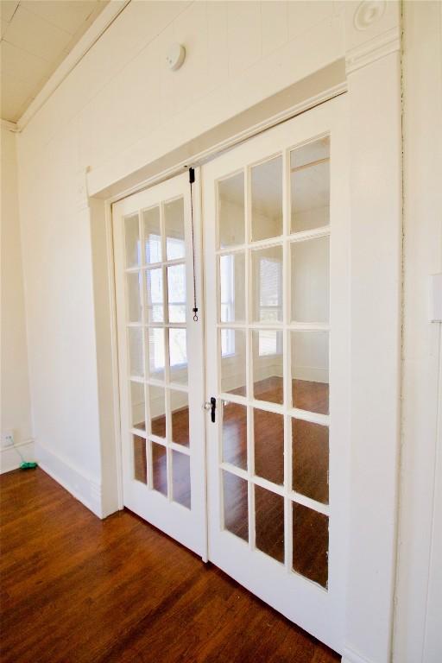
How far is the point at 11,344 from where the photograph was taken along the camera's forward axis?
9.29ft

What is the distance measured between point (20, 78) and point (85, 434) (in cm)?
265

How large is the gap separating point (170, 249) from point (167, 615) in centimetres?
184

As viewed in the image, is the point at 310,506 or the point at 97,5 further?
the point at 97,5

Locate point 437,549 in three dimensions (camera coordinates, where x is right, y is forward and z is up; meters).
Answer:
(0.65, 0.90, -0.66)

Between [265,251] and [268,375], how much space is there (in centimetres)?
56

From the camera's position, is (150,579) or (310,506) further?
(150,579)

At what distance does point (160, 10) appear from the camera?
4.72 feet

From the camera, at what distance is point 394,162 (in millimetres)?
892

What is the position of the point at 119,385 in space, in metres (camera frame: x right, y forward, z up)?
(-0.73, 2.14, -0.39)

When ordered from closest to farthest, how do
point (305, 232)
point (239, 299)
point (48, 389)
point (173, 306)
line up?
point (305, 232), point (239, 299), point (173, 306), point (48, 389)

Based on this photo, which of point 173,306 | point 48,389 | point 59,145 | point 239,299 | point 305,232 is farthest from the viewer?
point 48,389

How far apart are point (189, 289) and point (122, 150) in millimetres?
901

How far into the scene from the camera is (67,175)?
7.07ft

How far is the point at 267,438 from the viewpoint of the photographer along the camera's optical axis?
1.42 m

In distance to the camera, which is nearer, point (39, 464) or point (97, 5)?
point (97, 5)

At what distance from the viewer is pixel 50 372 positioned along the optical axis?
2605mm

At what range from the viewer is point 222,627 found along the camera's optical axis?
1337 mm

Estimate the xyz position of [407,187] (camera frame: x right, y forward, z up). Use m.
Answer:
(0.56, 0.90, 0.43)

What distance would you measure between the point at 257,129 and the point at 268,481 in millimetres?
1568

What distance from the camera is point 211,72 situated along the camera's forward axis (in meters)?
1.27

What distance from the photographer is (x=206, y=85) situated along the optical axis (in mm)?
1295

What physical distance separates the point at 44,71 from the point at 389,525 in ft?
10.7
